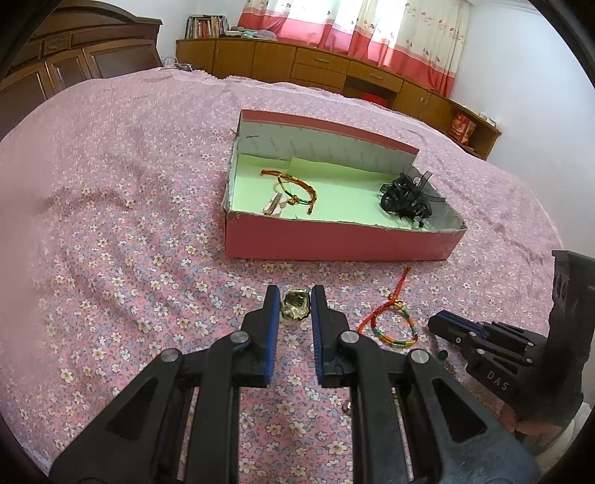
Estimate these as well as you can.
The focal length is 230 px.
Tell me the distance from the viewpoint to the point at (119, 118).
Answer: About 327 millimeters
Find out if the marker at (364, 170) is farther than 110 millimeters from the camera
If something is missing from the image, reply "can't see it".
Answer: can't see it
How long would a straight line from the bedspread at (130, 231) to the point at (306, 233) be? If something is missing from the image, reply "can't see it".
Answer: About 166 millimeters
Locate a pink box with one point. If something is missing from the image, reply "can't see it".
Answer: (334, 245)
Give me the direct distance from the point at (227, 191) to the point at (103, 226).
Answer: About 142 millimeters
